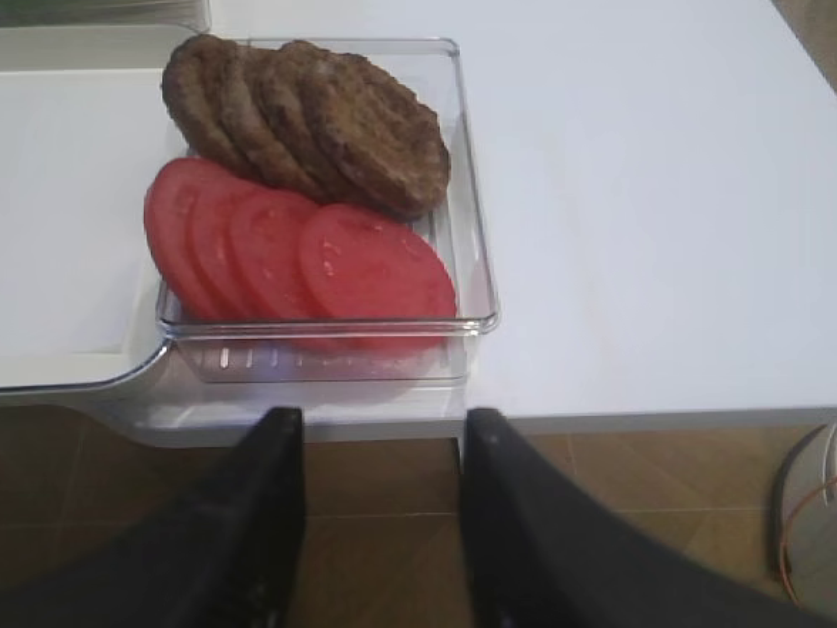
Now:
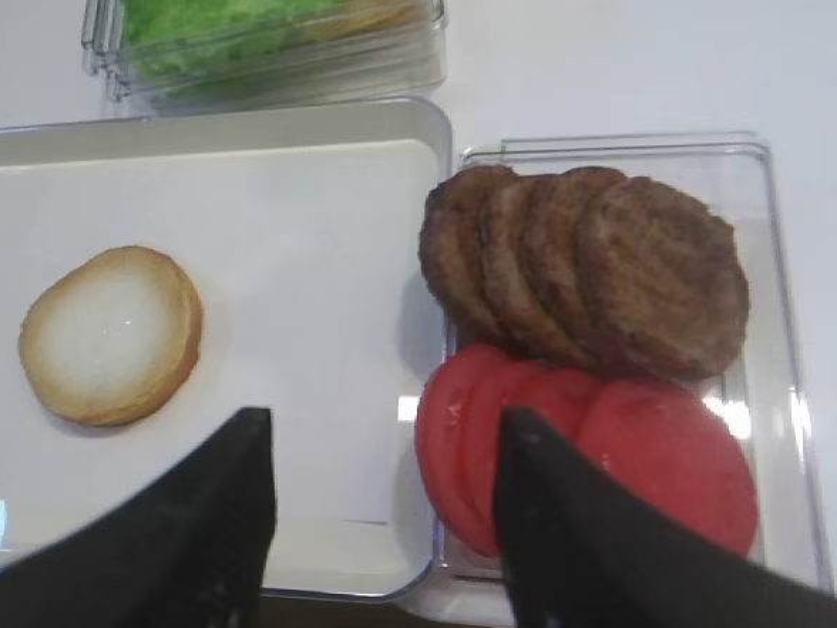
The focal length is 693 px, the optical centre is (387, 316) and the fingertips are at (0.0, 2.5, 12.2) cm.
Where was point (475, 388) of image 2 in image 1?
[204, 188]
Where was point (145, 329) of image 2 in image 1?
out of view
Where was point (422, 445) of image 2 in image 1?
[149, 217]
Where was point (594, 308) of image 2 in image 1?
[315, 127]
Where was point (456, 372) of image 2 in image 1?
[185, 172]
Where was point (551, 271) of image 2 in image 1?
[279, 96]
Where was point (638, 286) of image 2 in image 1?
[352, 117]
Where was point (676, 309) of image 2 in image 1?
[387, 149]
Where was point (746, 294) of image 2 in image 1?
[447, 159]
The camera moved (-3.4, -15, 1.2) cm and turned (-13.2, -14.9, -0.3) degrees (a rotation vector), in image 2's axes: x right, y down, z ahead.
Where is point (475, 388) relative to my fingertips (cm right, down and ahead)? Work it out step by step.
Same point in image 1: (204, 188)
Lens distortion: small
Without the rotation = (204, 188) rotated by (13.2, 14.9, 0.3) degrees = (384, 19)
Parallax in y = 19 - 388 = -369 px
Pixels from centre = 19 - 316 = -297 px
Depth = (focal length * move down - pixels from centre * move ahead) / parallax = (693 * (-15) - (-297) * 1.2) / (-369) = (-10395 - (-356.4)) / (-369) = -10038.6 / (-369) = 27.2 cm
Right of the camera = (x - centre x) * depth / focal length = (475 - 387) * 27.2 / 693 = 3.5 cm
Down from the camera = (y - centre y) * depth / focal length = (388 - 316) * 27.2 / 693 = 2.8 cm
From the fingertips = (right, down, depth) - fingertips = (3.5, 2.8, 27.2) - (0.0, 2.5, 12.2) = (3.5, 0.3, 15.0) cm
If I closed now, would that point be between the fingertips? no
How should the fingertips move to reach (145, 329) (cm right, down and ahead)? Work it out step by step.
Same point in image 1: out of view, so can't triangulate
Depth: about 35.1 cm
Right of the camera: about -12.1 cm
Down from the camera: about 0.7 cm
From the fingertips = (right, down, depth) - fingertips = (-12.1, 0.7, 35.1) - (0.0, 2.5, 12.2) = (-12.1, -1.8, 22.9) cm
If I closed now, would that point be between the fingertips? no
